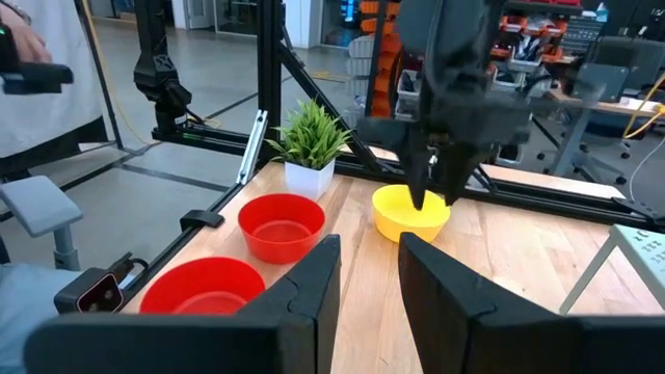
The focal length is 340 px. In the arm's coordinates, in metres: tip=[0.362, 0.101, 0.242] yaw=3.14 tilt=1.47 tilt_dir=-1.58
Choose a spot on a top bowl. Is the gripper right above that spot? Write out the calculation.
Top bowl: at (281, 218)
Where the gripper would land: below the picture
Offset right in the picture: about -0.077 m
Offset up in the picture: about 0.356 m
Picture right, in the arm's axes = (cos(yaw), sin(yaw)) = (cos(3.14), sin(3.14)) = (-1.000, 0.002)
Picture up, in the arm's axes = (-sin(yaw), cos(yaw)) = (-0.002, -1.000)
Move = offset right * picture right + offset up * picture up = -0.077 * (-1.000, 0.002) + 0.356 * (-0.002, -1.000) = (0.076, -0.356) m
New position = tip + move = (0.362, 0.101) + (0.076, -0.356) = (0.438, -0.255) m
Distance to move = sqrt(0.076^2 + (-0.356)^2) = 0.364 m
Lined up (within 0.02 m)? 0.364 >= 0.02, so no
